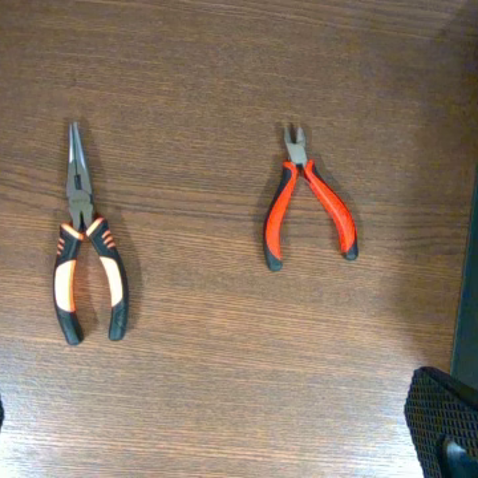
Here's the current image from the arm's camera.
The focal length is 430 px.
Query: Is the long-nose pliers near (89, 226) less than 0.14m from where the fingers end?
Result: nope
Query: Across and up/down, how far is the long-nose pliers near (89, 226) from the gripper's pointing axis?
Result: left: 0.086m, down: 0.059m
